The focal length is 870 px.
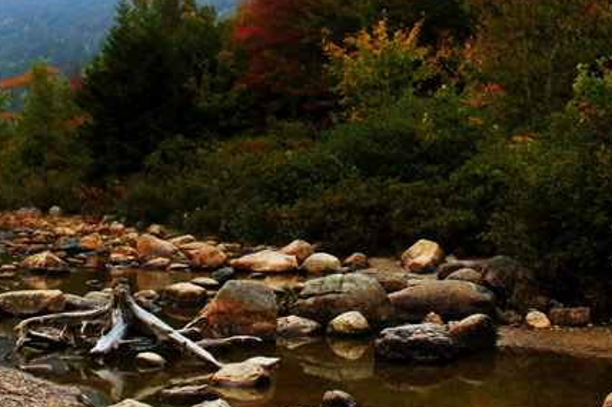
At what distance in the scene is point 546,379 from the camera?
9607mm

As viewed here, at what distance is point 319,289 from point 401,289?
77.6 inches

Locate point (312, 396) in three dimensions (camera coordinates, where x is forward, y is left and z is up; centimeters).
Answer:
(869, -5, -191)

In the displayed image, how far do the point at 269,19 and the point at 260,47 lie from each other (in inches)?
46.0

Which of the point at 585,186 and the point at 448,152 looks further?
the point at 448,152

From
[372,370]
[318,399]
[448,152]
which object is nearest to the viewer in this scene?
[318,399]

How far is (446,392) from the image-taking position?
29.7 feet

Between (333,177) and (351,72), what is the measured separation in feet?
24.7

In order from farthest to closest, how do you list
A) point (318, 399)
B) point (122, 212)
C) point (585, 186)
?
point (122, 212) → point (585, 186) → point (318, 399)

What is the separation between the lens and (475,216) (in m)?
17.5

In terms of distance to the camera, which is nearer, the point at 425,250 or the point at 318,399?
the point at 318,399

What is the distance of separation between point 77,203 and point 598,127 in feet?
91.4

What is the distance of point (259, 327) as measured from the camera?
467 inches

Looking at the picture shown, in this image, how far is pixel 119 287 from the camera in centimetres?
1114

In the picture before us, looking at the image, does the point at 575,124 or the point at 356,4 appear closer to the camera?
the point at 575,124

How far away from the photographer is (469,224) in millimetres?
17600

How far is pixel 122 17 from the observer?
38.5 meters

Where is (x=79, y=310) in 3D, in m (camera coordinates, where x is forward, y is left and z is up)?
(12.74, 3.37, -1.59)

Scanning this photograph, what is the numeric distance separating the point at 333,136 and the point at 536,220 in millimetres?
11401

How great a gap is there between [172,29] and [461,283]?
98.0 ft

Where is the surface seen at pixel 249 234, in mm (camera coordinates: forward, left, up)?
(22822, 1505, -819)

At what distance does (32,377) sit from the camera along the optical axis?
721 cm

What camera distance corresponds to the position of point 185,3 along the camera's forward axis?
4206 centimetres
